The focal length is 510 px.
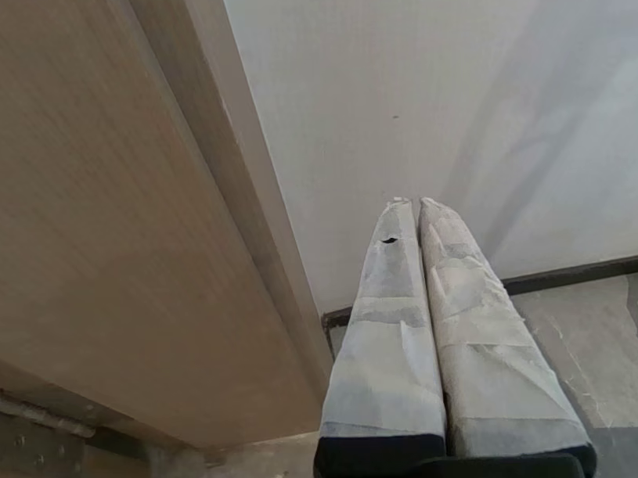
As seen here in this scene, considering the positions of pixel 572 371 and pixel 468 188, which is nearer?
pixel 468 188

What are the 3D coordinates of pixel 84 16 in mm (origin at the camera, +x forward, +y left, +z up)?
(161, 70, 67)

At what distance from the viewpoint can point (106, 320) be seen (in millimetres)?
325

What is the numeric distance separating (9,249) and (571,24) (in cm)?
38.6

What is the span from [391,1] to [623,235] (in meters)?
0.546

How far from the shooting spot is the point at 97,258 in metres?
0.266

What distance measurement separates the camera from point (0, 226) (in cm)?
23.0

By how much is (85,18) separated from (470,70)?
1.007 ft

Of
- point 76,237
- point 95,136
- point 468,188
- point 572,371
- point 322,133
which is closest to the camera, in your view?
point 95,136

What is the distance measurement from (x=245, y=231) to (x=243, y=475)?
1.718ft

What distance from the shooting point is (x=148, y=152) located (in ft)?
0.697

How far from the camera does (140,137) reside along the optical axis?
0.205 metres

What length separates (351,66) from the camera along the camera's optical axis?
378mm

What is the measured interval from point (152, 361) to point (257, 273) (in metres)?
0.136

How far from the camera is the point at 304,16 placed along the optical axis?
33.8 centimetres

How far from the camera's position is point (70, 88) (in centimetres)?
18.1

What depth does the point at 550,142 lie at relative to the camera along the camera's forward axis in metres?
0.484

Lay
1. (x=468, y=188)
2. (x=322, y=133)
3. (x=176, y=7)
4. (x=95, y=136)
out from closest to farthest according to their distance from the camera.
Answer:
(x=176, y=7) < (x=95, y=136) < (x=322, y=133) < (x=468, y=188)

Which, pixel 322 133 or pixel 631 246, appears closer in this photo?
pixel 322 133

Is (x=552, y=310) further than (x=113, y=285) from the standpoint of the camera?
Yes

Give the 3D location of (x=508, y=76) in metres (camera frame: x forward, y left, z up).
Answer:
(0.403, -0.155, 0.133)

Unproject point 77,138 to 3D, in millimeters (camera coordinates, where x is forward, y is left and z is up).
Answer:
(199, 88, 37)

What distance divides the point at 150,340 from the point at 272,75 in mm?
205
